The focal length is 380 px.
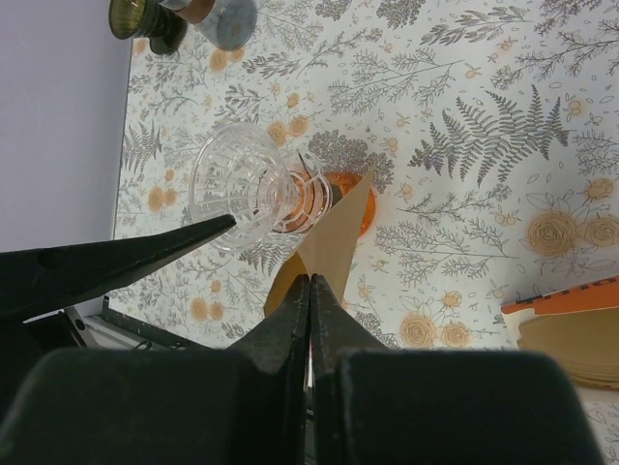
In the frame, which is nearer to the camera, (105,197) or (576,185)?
(576,185)

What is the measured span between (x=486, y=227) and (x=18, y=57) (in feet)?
2.62

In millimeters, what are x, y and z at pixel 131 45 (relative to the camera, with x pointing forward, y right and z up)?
(744, -362, 380)

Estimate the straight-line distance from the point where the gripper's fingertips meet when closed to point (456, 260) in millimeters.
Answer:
306

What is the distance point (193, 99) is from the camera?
0.64 metres

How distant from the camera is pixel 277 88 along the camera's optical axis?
0.55 metres

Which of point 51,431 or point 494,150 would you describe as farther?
point 494,150

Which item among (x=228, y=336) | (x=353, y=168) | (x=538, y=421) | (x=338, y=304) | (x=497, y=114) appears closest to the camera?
(x=538, y=421)

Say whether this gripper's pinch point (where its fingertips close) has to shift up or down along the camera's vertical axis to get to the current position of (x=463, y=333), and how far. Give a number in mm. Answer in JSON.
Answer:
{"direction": "down", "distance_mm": 85}

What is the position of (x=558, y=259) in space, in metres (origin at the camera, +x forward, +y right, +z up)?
(0.363, 0.237, -0.022)

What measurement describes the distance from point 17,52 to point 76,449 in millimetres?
860

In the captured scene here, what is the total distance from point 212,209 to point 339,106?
245mm

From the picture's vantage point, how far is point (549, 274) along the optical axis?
36.6cm

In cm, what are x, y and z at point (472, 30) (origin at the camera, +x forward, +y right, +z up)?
(40.7, 17.3, 22.4)

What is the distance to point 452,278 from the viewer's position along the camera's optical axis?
1.358ft

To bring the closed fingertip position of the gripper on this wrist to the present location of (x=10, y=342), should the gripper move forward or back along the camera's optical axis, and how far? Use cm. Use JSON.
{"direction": "back", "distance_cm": 2.6}

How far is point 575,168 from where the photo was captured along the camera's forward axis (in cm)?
35.7

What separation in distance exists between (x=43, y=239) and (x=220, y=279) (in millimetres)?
398

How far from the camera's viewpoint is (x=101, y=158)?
79.1 centimetres

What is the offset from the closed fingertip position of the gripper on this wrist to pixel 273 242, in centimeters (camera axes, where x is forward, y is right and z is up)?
(38.7, -5.5, 1.1)

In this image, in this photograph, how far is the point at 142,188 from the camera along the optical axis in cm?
70.5

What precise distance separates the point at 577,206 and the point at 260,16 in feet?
1.62

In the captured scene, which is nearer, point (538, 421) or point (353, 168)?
point (538, 421)

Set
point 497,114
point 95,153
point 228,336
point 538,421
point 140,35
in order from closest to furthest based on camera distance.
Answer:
point 538,421 → point 497,114 → point 228,336 → point 140,35 → point 95,153

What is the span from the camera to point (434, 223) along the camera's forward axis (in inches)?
16.72

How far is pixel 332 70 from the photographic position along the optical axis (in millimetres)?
498

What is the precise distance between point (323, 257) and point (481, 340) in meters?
0.32
